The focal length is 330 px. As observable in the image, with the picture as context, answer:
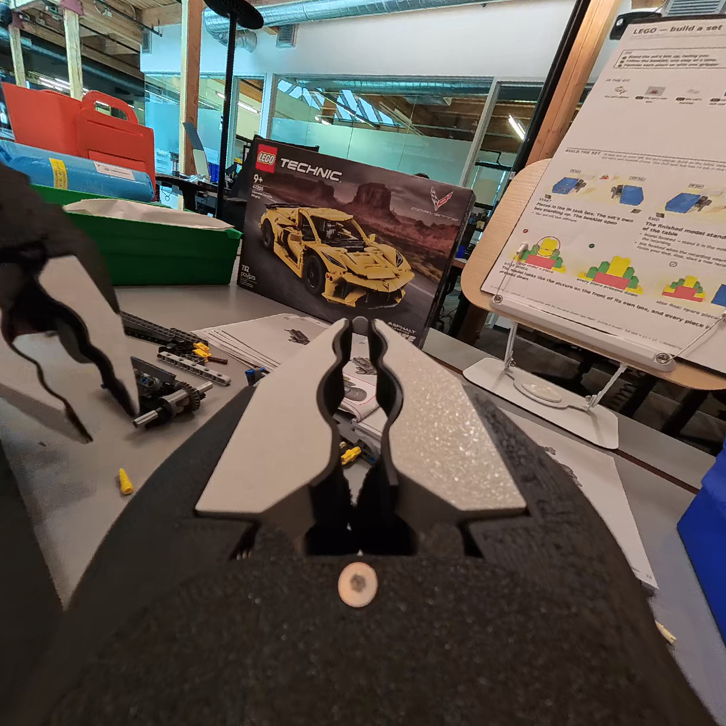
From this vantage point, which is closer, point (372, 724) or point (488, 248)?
point (372, 724)

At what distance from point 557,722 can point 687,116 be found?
639mm

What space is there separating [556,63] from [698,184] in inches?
51.66

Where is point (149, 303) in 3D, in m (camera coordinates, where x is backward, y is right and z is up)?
(-0.482, -0.313, 0.088)

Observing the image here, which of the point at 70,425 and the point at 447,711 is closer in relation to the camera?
the point at 447,711

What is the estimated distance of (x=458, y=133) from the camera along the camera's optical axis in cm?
385.1

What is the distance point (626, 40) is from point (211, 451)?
743mm

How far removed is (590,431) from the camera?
1.523ft

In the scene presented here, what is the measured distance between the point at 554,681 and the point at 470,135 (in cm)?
476.4

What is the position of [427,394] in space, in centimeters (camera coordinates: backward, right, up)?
(-9.3, 1.8, -0.9)

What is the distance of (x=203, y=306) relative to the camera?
0.52 metres

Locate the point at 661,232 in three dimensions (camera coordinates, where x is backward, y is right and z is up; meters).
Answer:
(-0.395, 0.360, 0.158)

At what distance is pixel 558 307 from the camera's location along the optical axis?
430mm

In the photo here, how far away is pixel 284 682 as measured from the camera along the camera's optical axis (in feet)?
0.14

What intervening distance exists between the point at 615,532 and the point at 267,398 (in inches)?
13.72

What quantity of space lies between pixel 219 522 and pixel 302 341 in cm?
43.3

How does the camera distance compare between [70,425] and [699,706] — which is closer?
[699,706]

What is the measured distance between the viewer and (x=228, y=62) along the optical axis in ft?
7.84

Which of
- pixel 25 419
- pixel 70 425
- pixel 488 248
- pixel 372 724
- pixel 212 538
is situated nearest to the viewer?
pixel 372 724

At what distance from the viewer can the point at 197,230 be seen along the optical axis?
1.787 feet

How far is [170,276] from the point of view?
0.56 metres

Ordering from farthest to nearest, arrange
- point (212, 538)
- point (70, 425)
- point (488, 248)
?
1. point (488, 248)
2. point (70, 425)
3. point (212, 538)

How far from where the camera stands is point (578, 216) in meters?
0.44
